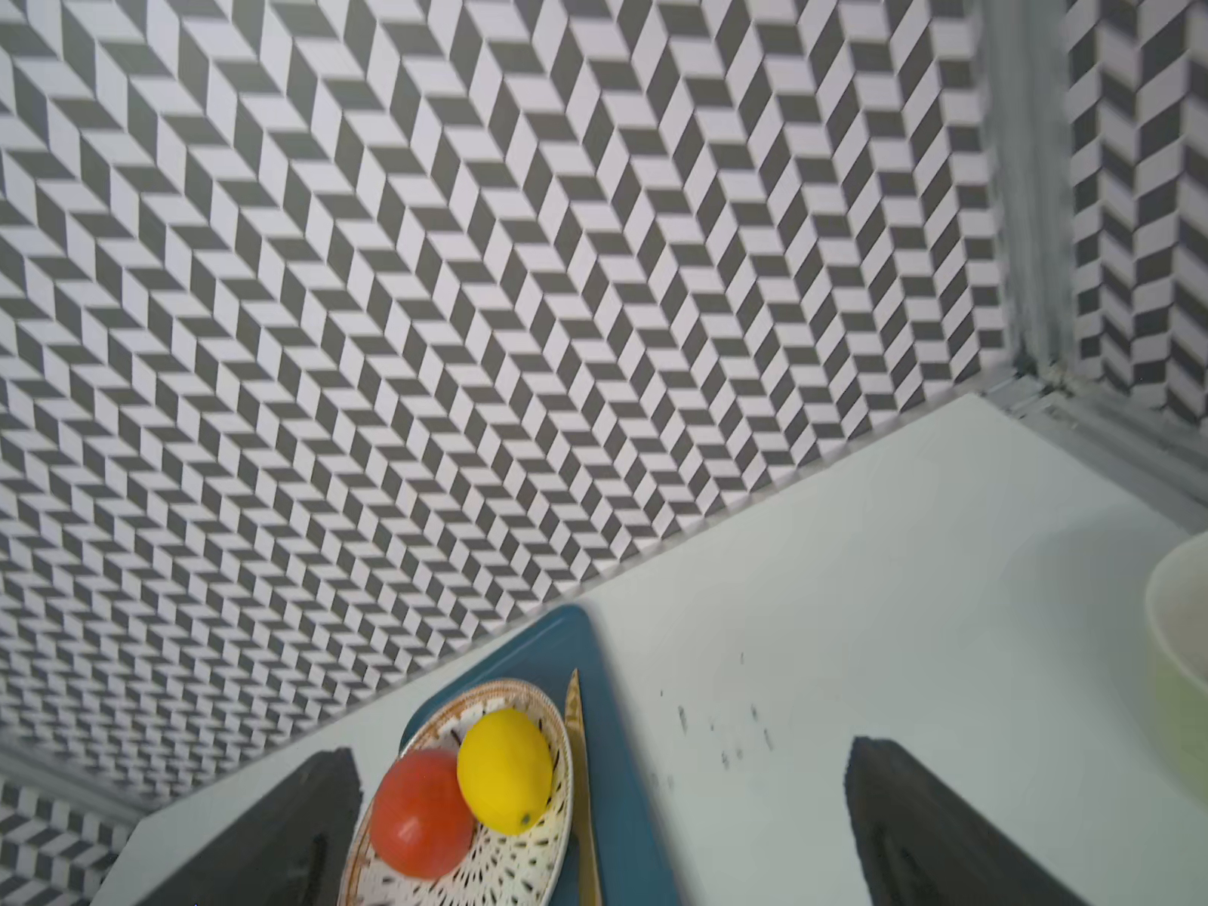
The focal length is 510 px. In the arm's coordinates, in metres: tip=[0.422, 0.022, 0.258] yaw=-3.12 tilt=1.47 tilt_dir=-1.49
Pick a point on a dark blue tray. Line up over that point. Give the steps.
Dark blue tray: pixel (627, 784)
Spot straight below the gripper: below the image
Error right in the image ≈ -0.090 m
Error up in the image ≈ 0.125 m
Image right, in the arm's axes = (cos(yaw), sin(yaw)) = (cos(-3.12), sin(-3.12)) = (-1.000, -0.022)
Image up, in the arm's axes = (-sin(yaw), cos(yaw)) = (0.022, -1.000)
Move = error right × image right + error up × image up = -0.090 × (-1.000, -0.022) + 0.125 × (0.022, -1.000) = (0.093, -0.123) m
New position = tip + move = (0.422, 0.022) + (0.093, -0.123) = (0.515, -0.101) m
Length of the move = √(0.093² + (-0.123)²) = 0.154 m
Lined up before the move (within 0.02 m)? 0.154 ≥ 0.02, so no
